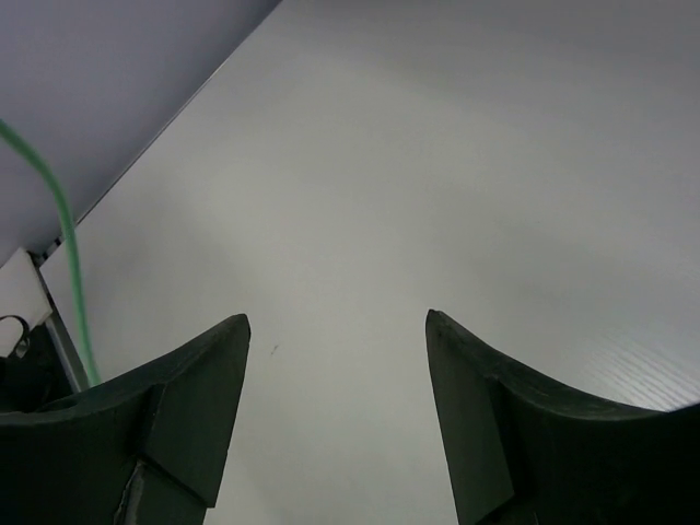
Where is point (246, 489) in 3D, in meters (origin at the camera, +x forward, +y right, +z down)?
(0.363, -0.089, 0.189)

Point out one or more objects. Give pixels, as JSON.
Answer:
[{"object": "cable", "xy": [71, 245]}]

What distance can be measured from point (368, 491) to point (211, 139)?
48.7 centimetres

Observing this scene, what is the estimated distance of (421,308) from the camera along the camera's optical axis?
1.205 ft

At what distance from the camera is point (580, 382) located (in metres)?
0.296

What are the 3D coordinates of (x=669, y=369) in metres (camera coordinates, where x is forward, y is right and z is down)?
(0.277, 0.206, 0.067)

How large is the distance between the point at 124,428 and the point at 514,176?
0.378 metres

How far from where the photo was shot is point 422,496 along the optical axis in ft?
1.006

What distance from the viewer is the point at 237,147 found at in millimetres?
567

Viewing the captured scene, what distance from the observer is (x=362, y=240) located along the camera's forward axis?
1.386 feet

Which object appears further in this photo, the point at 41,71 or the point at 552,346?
the point at 41,71

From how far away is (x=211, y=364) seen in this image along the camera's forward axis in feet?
0.360

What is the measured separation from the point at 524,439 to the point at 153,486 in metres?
0.066

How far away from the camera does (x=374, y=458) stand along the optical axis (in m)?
0.331

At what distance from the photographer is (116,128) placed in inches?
27.06

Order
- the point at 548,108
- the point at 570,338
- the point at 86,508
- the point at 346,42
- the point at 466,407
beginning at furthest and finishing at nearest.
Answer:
the point at 346,42 > the point at 548,108 > the point at 570,338 > the point at 466,407 > the point at 86,508

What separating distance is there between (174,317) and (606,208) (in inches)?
17.25

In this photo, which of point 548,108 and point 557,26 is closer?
point 548,108
